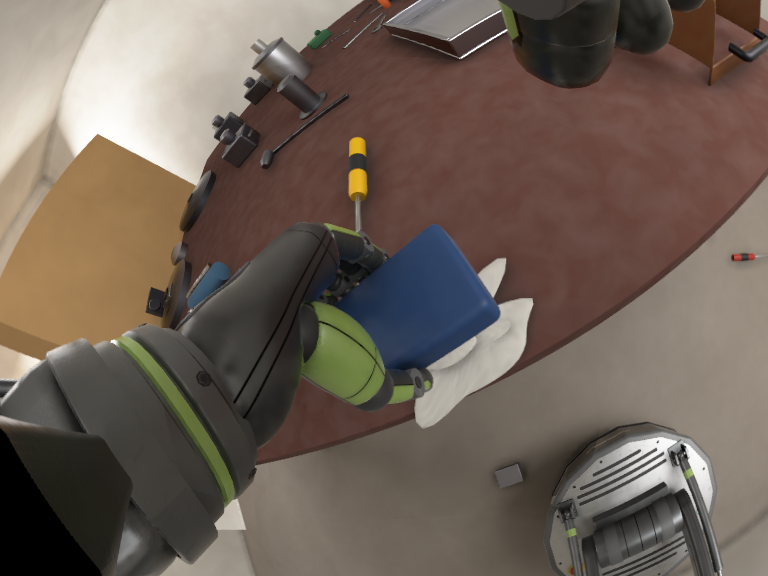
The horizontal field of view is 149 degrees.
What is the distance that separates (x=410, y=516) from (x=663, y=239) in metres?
1.274

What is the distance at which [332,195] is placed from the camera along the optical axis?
519mm

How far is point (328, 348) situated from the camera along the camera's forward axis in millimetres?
97

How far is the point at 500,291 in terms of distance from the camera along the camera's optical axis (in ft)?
0.933

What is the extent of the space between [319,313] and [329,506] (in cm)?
157.9

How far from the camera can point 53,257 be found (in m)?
0.733

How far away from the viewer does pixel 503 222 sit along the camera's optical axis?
0.999 feet

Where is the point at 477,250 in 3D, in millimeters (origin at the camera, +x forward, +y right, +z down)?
(314, 104, -42)

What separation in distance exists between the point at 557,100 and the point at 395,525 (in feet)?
4.809

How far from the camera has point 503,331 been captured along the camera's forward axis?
0.259m

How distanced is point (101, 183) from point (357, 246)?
1.987 metres

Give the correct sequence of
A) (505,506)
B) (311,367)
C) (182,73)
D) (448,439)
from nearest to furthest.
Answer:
(311,367), (505,506), (448,439), (182,73)

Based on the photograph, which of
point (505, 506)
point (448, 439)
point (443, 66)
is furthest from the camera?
point (448, 439)

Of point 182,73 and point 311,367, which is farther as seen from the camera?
point 182,73

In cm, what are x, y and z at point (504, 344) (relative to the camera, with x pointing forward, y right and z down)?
(25.8, 11.3, 5.3)

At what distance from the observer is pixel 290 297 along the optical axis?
0.093 metres

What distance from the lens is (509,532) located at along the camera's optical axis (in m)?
0.733

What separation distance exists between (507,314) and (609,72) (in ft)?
1.295

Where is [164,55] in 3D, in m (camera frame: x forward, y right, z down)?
(1.165, -1.514, -1.603)

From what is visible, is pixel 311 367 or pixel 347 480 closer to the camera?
pixel 311 367

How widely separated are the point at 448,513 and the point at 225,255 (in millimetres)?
1208

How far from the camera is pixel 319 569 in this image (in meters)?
1.078
